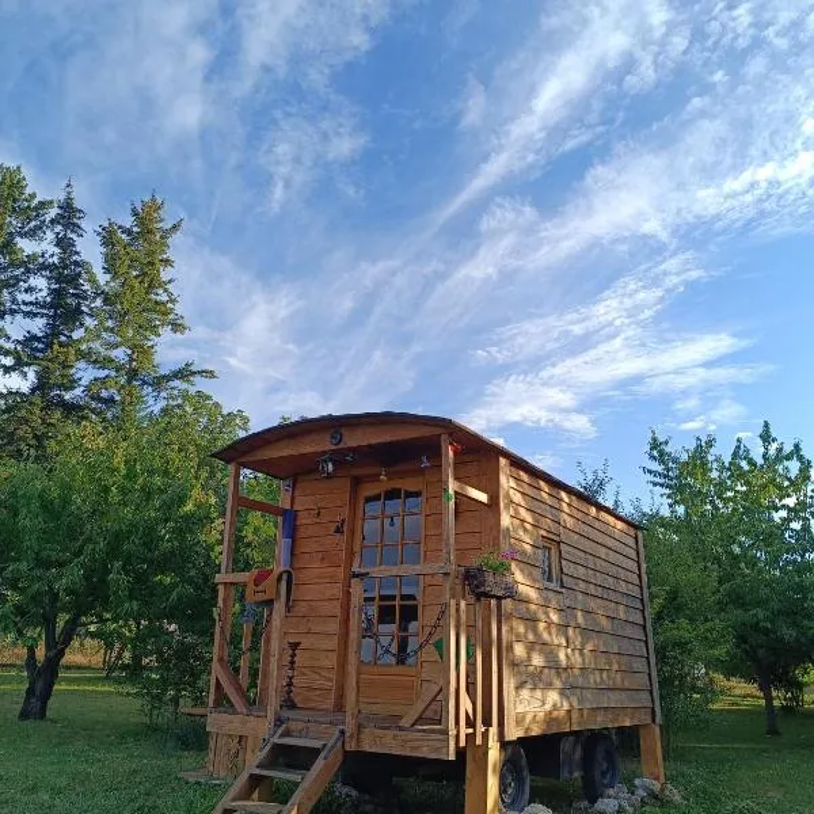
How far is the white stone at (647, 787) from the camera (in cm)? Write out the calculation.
Edges: (633, 783), (661, 789)
Actual size ≈ 37.8 cm
Size in pixels = √((661 - 633)² + (789 - 783)²) = 29 px
Focal length ≈ 710 px
Depth = focal length · actual size / size in pixels = 710 · 37.8 / 29 = 925.4 cm
